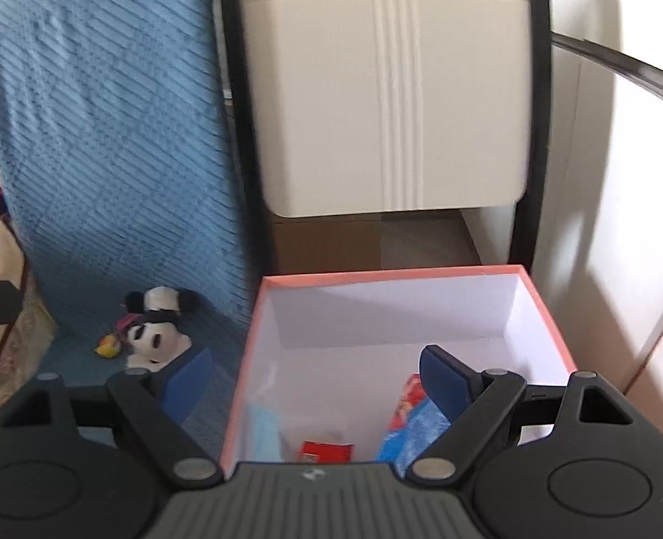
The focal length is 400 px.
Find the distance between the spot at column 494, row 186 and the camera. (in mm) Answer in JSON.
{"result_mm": 429}
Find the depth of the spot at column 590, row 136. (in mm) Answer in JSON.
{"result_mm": 477}
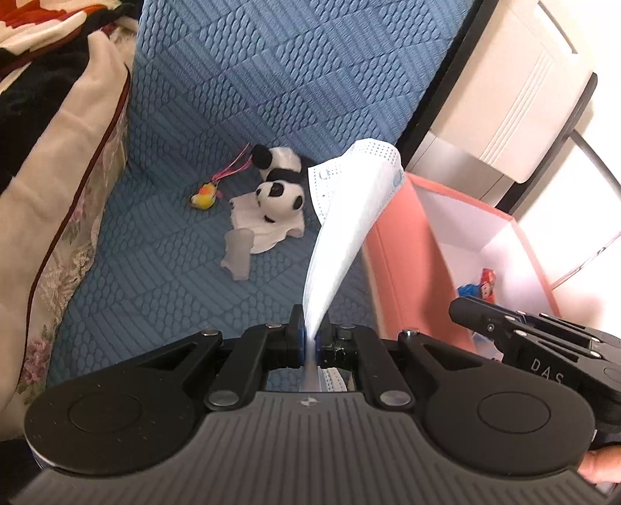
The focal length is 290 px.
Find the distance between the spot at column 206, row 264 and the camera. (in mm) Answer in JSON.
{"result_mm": 321}
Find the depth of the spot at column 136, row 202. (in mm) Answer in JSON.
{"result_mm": 331}
